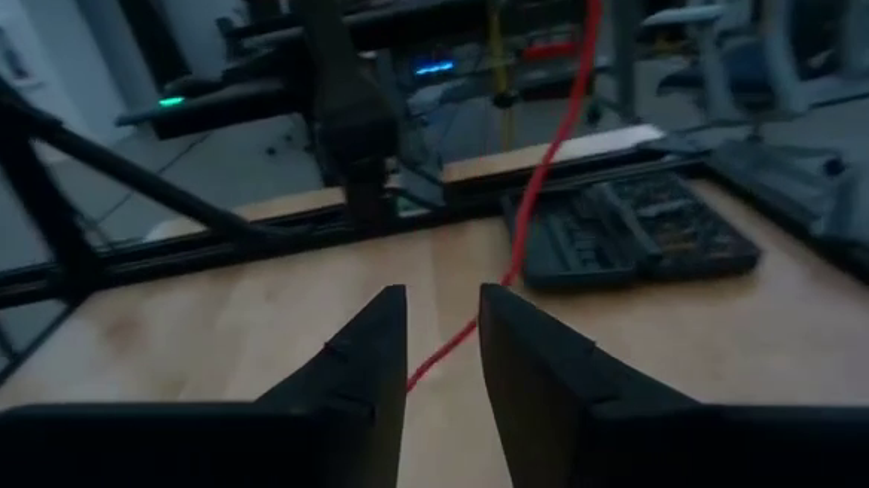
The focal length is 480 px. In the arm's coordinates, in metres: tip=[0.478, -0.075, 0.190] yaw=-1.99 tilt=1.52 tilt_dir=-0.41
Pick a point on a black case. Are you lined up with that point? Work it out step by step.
Black case: at (631, 228)
Going straight down, the gripper lands: below the image
Error right in the image ≈ 0.168 m
Error up in the image ≈ 0.285 m
Image right, in the arm's axes = (cos(yaw), sin(yaw)) = (cos(-1.99), sin(-1.99)) = (-0.407, -0.913)
Image up, in the arm's axes = (-sin(yaw), cos(yaw)) = (0.913, -0.407)
Move = error right · image right + error up · image up = 0.168 · (-0.407, -0.913) + 0.285 · (0.913, -0.407) = (0.192, -0.269) m
New position = tip + move = (0.478, -0.075) + (0.192, -0.269) = (0.670, -0.344) m
Length of the move = √(0.192² + (-0.269)²) = 0.330 m
Lined up (within 0.02 m)? 0.330 ≥ 0.02, so no
